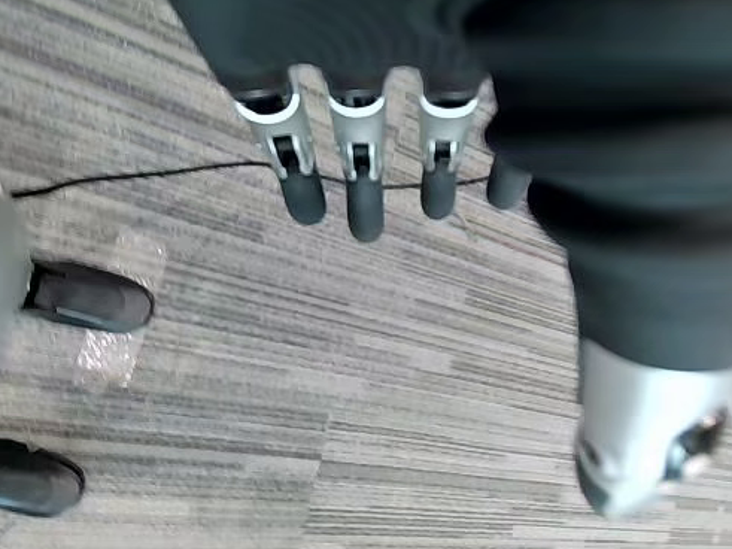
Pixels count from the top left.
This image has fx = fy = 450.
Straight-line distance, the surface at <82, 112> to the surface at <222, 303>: 26.0 centimeters.
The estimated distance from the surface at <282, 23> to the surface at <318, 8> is 0.7 centimeters.
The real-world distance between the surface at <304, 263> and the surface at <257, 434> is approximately 24.1 centimeters.
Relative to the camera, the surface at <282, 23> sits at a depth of 8.0 centimeters.
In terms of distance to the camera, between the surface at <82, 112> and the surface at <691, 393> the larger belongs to the surface at <82, 112>.
